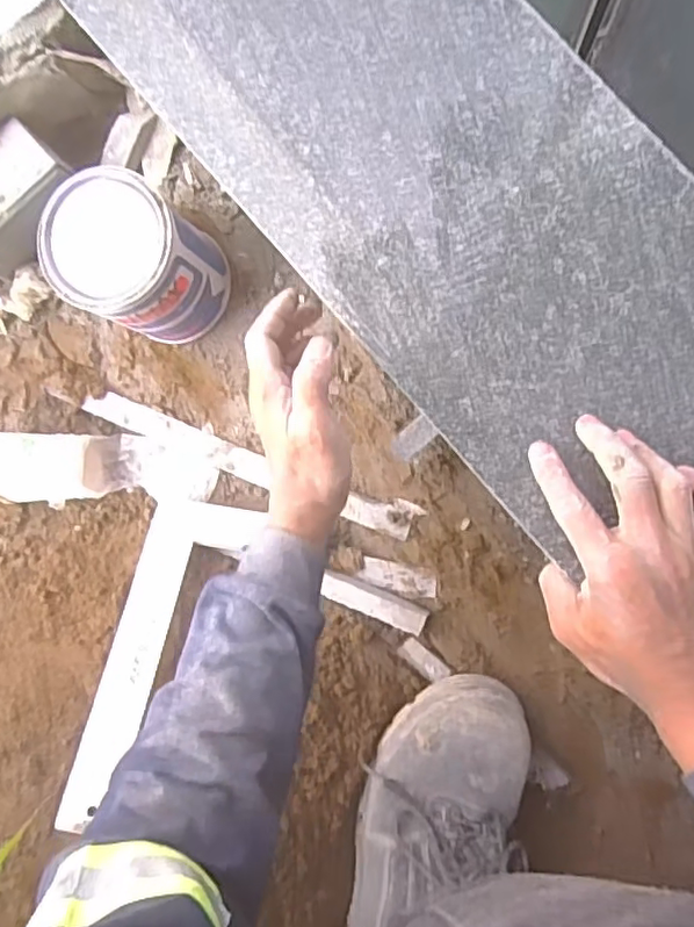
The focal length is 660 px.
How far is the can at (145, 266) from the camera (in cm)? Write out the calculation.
Edges: (51, 195), (209, 331)
Physical size ~ 16.6 cm
Apparent size = sqrt((209 - 51)**2 + (331 - 195)**2) = 208 px
Distance = focal length * physical size / apparent size = 660 * 16.6 / 208 = 52.7 cm
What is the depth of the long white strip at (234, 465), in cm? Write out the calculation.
Edges: (83, 402), (411, 523)
Physical size ~ 30.5 cm
Apparent size = sqrt((411 - 83)**2 + (523 - 402)**2) = 350 px
Distance = focal length * physical size / apparent size = 660 * 30.5 / 350 = 57.5 cm
